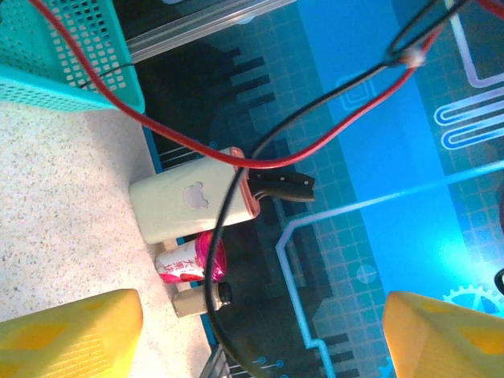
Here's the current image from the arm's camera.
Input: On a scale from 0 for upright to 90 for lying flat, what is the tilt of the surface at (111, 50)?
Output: 9°
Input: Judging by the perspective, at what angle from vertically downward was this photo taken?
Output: 81°
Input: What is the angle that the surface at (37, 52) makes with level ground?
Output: 3°
